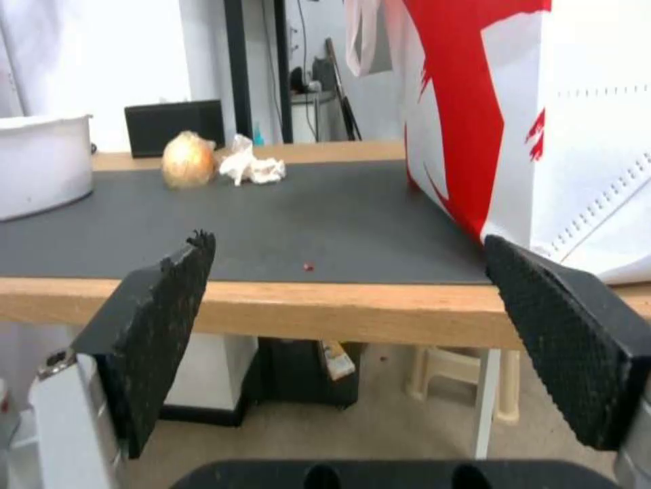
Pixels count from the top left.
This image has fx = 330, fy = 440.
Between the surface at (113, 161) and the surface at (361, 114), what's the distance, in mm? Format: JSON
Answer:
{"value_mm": 2463}
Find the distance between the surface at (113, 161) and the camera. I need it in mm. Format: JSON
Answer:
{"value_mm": 876}
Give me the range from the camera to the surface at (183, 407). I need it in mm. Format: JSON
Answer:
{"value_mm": 1198}
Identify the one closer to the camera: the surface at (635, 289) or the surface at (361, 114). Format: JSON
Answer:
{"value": "surface at (635, 289)"}
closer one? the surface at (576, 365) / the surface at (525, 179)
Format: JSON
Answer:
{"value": "surface at (576, 365)"}
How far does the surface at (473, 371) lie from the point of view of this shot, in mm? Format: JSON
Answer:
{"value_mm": 1194}
